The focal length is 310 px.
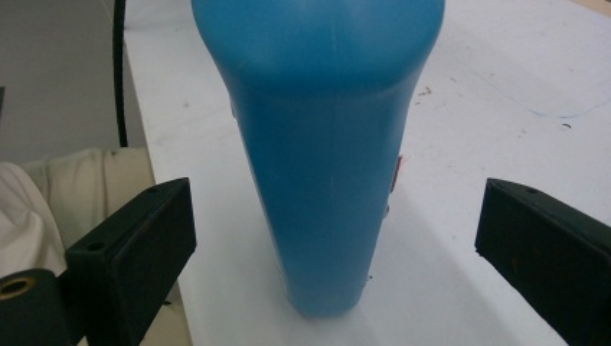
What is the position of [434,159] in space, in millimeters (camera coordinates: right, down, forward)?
(99, -10, 239)

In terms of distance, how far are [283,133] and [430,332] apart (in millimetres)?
156

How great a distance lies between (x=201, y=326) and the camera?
176 millimetres

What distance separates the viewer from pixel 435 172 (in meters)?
0.231

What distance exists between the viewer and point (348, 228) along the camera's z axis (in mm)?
94

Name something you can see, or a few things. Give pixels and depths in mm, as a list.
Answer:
- blue bottle (324, 144): 65 mm

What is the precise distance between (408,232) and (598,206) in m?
0.128

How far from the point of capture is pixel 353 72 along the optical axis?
0.052m

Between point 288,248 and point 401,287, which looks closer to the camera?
point 288,248

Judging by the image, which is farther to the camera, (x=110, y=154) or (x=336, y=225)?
(x=110, y=154)

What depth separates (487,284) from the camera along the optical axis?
179mm

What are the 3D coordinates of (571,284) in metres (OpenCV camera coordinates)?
(0.057, 0.024, 0.067)

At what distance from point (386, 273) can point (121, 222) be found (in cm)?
15.7

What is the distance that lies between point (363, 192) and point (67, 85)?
5.840 ft

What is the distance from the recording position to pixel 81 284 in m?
0.059

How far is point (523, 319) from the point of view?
0.548 feet

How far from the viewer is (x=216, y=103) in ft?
0.960

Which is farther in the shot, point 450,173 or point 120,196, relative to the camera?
point 120,196
